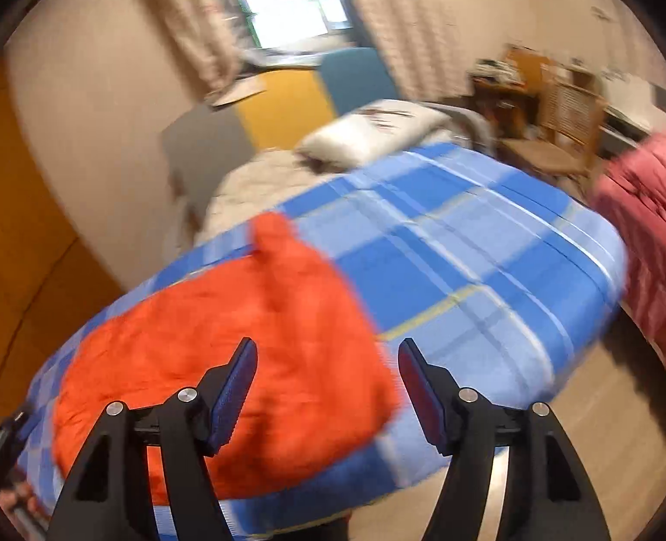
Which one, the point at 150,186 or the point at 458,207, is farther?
the point at 150,186

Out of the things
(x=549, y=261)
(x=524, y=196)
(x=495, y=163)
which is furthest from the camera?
(x=495, y=163)

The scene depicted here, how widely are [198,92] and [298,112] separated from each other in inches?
23.69

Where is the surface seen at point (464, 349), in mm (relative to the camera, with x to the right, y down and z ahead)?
(129, 77, 232)

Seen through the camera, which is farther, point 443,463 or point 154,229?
point 154,229

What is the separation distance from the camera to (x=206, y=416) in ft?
0.210

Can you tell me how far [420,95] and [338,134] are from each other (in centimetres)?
84.1

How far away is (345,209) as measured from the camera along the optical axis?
48.7 centimetres

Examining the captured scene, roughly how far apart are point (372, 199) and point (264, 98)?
2.890 ft

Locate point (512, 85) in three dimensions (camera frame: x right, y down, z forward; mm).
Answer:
(1177, -1213, 1122)

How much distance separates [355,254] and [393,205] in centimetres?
13.4

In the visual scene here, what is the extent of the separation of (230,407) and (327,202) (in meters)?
0.489

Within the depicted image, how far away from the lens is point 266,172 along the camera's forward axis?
0.953 meters

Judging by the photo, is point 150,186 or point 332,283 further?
point 150,186

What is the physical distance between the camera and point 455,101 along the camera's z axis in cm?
133.3

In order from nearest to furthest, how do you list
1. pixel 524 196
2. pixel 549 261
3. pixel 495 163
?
pixel 549 261
pixel 524 196
pixel 495 163

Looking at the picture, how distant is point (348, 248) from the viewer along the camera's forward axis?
1.316ft

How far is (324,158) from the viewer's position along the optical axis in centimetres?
87.8

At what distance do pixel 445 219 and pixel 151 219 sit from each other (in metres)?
1.601

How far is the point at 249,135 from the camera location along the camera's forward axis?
1.018 metres

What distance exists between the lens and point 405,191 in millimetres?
478

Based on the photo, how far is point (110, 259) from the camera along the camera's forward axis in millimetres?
1334

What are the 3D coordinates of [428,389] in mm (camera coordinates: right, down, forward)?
(31, 39, 77)
